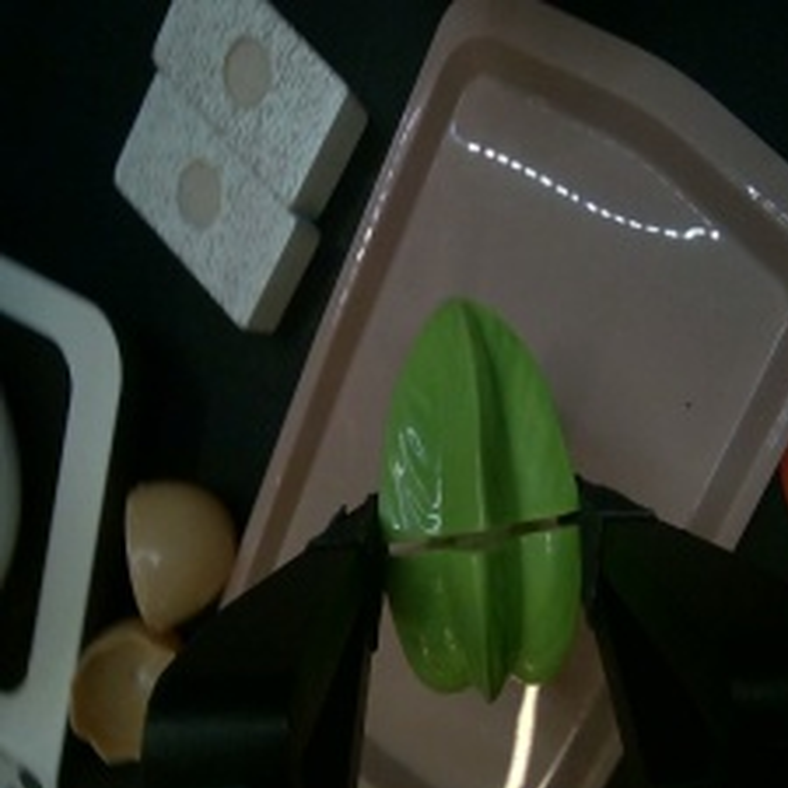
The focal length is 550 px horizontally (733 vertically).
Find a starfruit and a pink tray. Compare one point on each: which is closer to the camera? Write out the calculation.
Starfruit: at (478, 485), depth ≈ 11.1 cm
Pink tray: at (684, 295), depth ≈ 18.4 cm
Comparison: 11.1 < 18.4
Answer: starfruit
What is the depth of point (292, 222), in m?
0.192
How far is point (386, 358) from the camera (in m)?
0.209
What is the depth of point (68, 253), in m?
0.246
